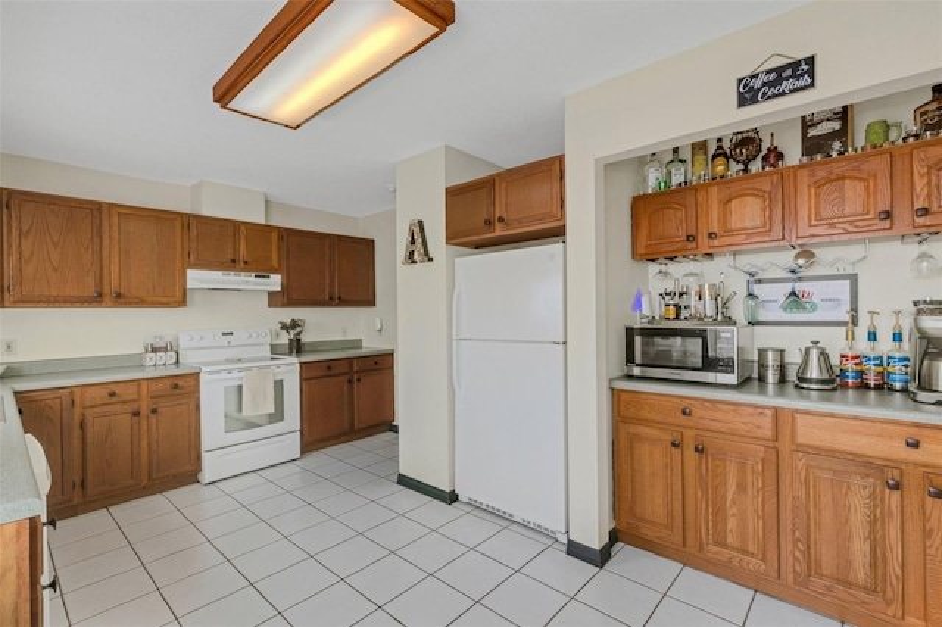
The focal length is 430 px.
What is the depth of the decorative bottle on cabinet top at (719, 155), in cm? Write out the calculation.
Opposite edges: (719, 137), (719, 178)
Actual span ≈ 23.6 cm
Span in pixels = 178 - 137 = 41 px
Distance = focal length * actual span / span in pixels = 430 * 23.6 / 41 = 247.5 cm
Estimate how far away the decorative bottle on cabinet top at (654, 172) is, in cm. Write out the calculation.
Opposite edges: (652, 152), (653, 192)
Actual span ≈ 25.0 cm
Span in pixels = sqrt((653 - 652)^2 + (192 - 152)^2) = 40 px
Distance = focal length * actual span / span in pixels = 430 * 25.0 / 40 = 268.8 cm
